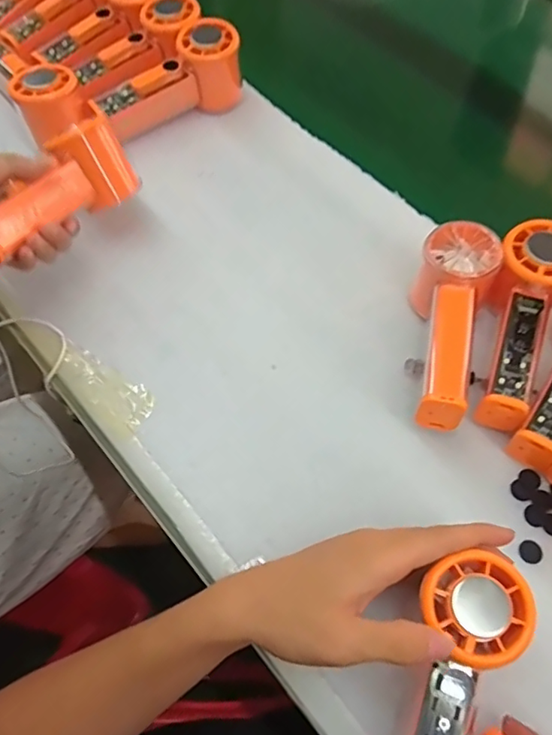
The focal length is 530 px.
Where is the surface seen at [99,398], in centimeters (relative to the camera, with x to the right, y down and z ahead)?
(-12.7, 2.4, 38.6)

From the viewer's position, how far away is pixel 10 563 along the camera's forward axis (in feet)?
1.812

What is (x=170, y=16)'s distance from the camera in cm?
54.8

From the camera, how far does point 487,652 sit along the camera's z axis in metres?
0.255

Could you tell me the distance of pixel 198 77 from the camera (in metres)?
0.535

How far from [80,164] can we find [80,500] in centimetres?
36.9

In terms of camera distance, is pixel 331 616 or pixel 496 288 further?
pixel 496 288

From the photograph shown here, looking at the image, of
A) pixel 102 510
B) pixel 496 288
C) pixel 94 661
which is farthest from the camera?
pixel 102 510

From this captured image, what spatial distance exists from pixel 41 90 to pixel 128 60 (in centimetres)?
10.6

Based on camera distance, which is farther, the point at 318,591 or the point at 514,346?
the point at 514,346

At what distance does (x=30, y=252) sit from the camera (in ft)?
1.262

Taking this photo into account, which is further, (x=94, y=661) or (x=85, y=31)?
(x=85, y=31)

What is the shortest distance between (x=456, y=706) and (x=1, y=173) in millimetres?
425

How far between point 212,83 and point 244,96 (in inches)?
1.47

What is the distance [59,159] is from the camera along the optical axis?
42.4 centimetres

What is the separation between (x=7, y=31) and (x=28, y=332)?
13.75 inches

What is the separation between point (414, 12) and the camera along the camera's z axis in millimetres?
967

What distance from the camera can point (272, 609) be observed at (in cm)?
26.1

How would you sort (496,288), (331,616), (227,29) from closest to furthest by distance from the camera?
(331,616) < (496,288) < (227,29)

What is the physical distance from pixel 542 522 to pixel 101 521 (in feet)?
1.730

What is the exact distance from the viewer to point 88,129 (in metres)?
0.425

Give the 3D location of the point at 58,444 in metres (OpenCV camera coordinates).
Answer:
(-0.234, 0.085, 0.574)

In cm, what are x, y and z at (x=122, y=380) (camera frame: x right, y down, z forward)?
(-11.4, 1.1, 39.8)
